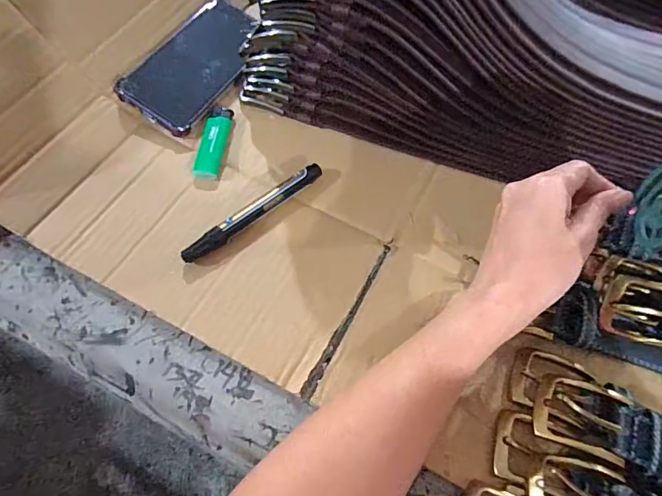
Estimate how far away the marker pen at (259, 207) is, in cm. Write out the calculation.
Edge pixels: (183, 261), (319, 165)
True size across the line of sight ≈ 14.3 cm
Size in pixels = sqrt((319 - 183)^2 + (261 - 165)^2) = 166 px
Focal length ≈ 430 px
Distance from the camera = focal length * true size / size in pixels = 430 * 14.3 / 166 = 37.0 cm
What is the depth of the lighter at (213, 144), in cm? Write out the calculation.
Edge pixels: (223, 107), (203, 180)
True size across the line of sight ≈ 7.1 cm
Size in pixels = sqrt((223 - 203)^2 + (180 - 107)^2) = 76 px
Distance from the camera = focal length * true size / size in pixels = 430 * 7.1 / 76 = 40.2 cm
